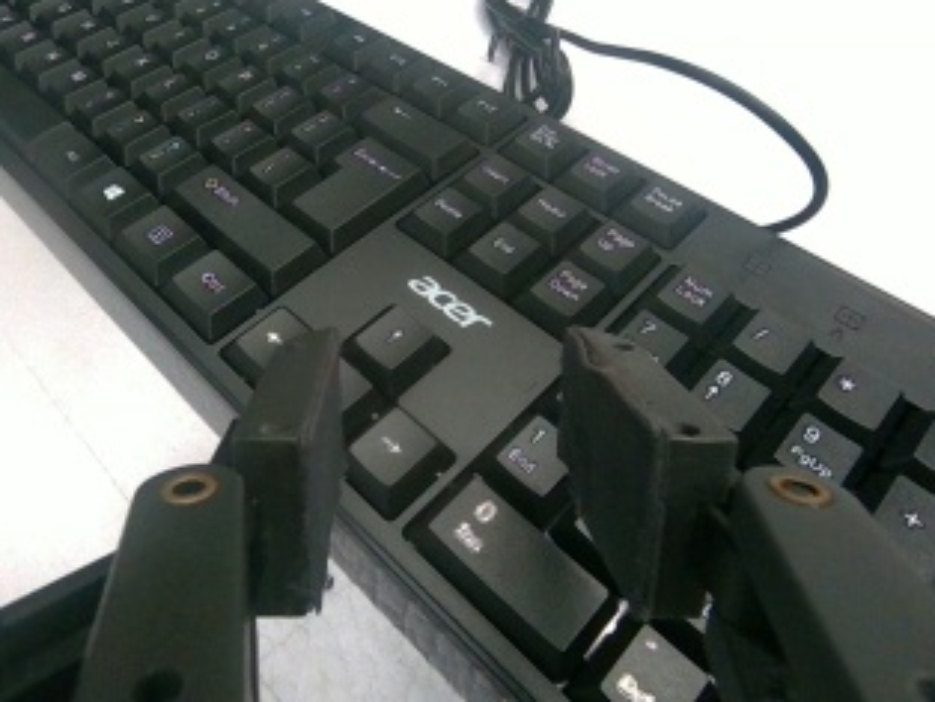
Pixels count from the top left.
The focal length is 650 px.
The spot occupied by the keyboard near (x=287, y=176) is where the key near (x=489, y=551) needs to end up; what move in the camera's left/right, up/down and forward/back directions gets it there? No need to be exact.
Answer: Left by 0.05 m, then up by 0.08 m, then forward by 0.06 m
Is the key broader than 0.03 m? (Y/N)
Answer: N
